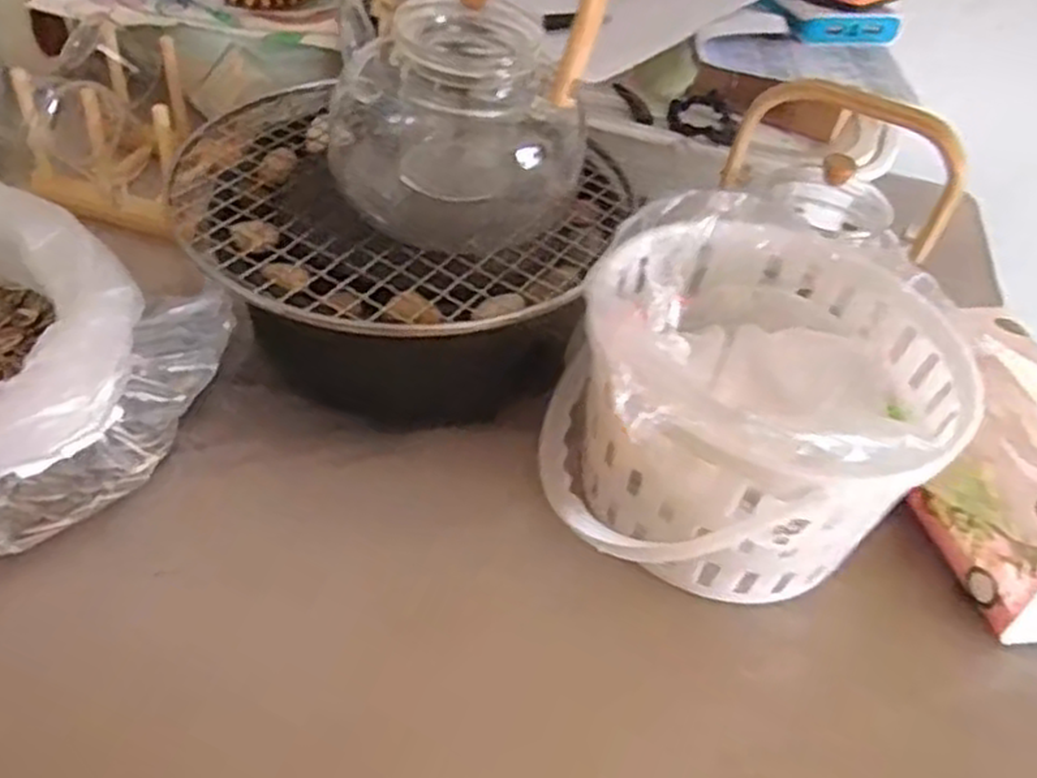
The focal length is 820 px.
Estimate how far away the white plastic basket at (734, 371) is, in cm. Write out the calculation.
Opposite edges: (546, 411), (984, 411)
True size ≈ 22.5 cm
Apparent size = 984 - 546 = 438 px
Depth = focal length * true size / apparent size = 820 * 22.5 / 438 = 42.1 cm
